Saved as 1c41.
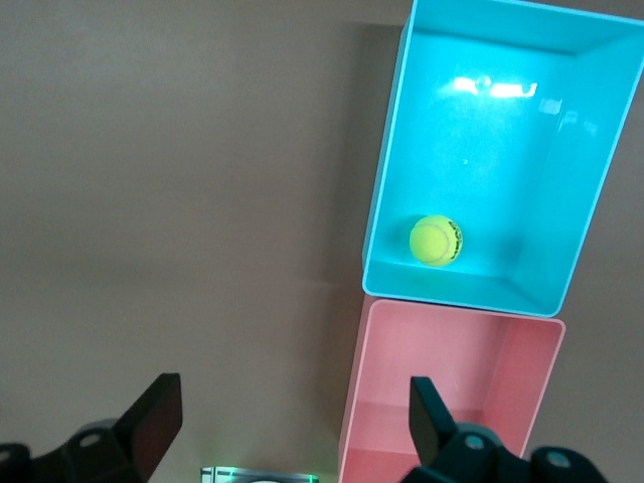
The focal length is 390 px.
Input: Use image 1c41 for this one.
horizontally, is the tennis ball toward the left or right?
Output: Right.
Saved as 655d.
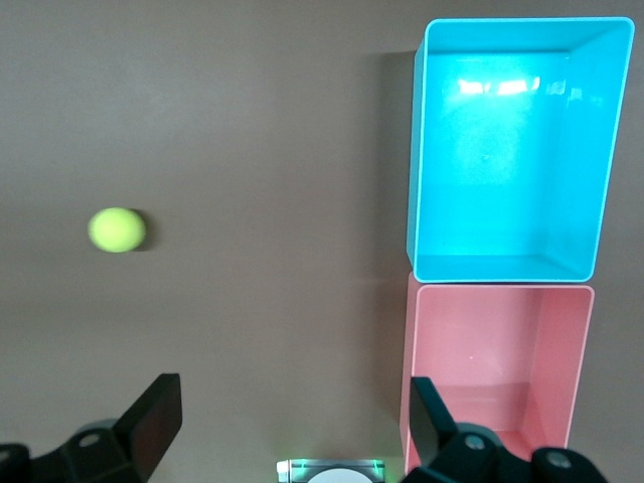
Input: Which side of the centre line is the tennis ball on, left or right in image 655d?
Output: Left.
